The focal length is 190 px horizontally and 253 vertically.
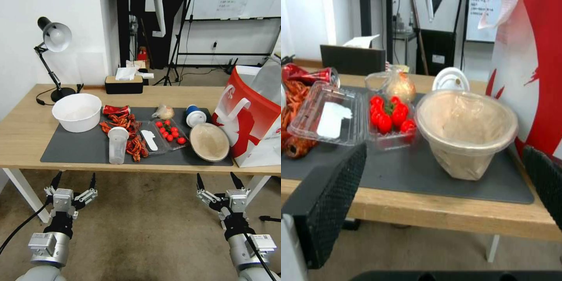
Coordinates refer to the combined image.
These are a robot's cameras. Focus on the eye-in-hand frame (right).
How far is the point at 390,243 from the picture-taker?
1126 millimetres

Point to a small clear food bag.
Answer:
(399, 87)

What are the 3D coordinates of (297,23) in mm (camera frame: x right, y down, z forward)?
(-508, -361, 783)

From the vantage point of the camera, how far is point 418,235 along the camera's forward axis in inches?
46.54

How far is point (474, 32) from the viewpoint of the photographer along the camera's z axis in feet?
7.730

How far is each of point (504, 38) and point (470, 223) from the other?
26.2cm

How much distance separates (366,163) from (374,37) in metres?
0.639

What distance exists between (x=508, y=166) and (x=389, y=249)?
959 millimetres

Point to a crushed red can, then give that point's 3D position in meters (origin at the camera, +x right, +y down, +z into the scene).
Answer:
(307,74), at (-0.312, -0.136, 0.526)

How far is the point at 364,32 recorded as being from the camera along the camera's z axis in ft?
3.071

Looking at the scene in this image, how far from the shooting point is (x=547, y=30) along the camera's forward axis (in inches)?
9.28

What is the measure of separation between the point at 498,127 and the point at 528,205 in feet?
0.306

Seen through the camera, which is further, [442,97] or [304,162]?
[442,97]

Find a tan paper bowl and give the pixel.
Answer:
(466, 131)

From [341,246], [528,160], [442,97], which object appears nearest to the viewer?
[528,160]

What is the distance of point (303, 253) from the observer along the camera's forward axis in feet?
0.242

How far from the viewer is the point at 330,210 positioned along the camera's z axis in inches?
3.29

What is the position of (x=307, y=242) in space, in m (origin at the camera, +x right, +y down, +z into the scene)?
(-0.043, 0.029, 0.072)

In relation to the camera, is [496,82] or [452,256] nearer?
[496,82]

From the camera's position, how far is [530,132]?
0.276 m
